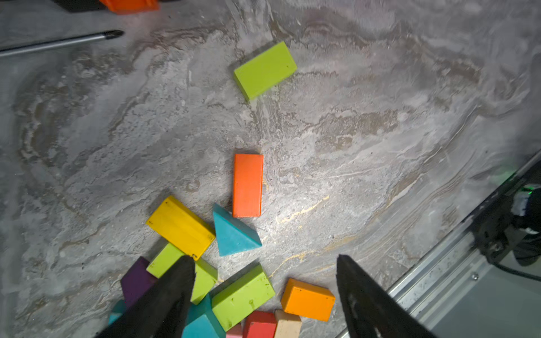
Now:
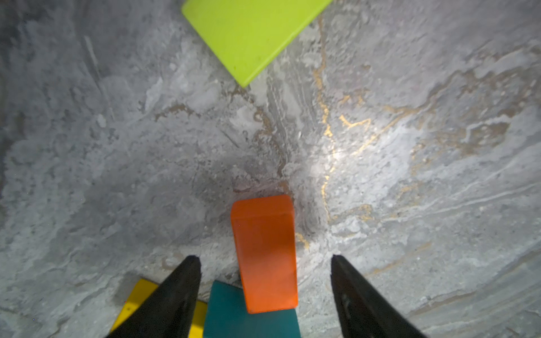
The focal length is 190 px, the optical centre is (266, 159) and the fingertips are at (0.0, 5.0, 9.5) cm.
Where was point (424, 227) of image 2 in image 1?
[324, 185]
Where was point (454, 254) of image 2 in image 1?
[342, 206]
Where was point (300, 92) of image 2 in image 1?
[269, 108]
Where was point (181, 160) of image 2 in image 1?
[213, 127]
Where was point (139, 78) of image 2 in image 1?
[206, 89]
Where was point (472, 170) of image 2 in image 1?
[341, 157]
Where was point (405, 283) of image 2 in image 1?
[319, 223]
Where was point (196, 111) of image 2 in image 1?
[225, 107]
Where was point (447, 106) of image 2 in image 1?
[326, 126]
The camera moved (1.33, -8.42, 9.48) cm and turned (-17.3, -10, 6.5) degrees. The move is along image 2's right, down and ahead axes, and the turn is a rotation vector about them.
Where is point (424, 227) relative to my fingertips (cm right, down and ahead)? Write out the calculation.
Same point in image 1: (324, 185)
Lens distortion: small
With the camera's turn undone = (324, 185) rotated by (17.3, 10, -6.5) degrees = (363, 118)
Disparity in y = 118 - 227 = -109 px
Pixels from centre = 118 - 159 = -41 px
Depth = (focal length * move down - pixels from centre * move ahead) / disparity = (190 * (-8.42) - (-41) * 9.48) / (-109) = (-1599.8 - (-388.68)) / (-109) = -1211.12 / (-109) = 11.1 cm
Right of the camera ≈ 9.3 cm
Down from the camera ≈ 3.7 cm
From the fingertips = (right, down, depth) - fingertips = (9.3, 3.7, 11.1) - (0.0, 5.0, 9.5) = (9.3, -1.3, 1.6) cm
Is that point where the fingertips would close? no
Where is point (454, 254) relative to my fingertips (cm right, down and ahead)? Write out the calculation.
Same point in image 1: (342, 206)
Lens distortion: small
With the camera's turn undone = (342, 206) rotated by (17.3, 10, -6.5) degrees = (384, 138)
Disparity in y = 138 - 254 = -116 px
Pixels from centre = 138 - 159 = -21 px
Depth = (focal length * move down - pixels from centre * move ahead) / disparity = (190 * (-8.42) - (-21) * 9.48) / (-116) = (-1599.8 - (-199.08)) / (-116) = -1400.72 / (-116) = 12.1 cm
Right of the camera ≈ 12.1 cm
Down from the camera ≈ 5.7 cm
From the fingertips = (right, down, depth) - fingertips = (12.1, 5.7, 12.1) - (0.0, 5.0, 9.5) = (12.1, 0.7, 2.6) cm
Is that point where the fingertips would close? no
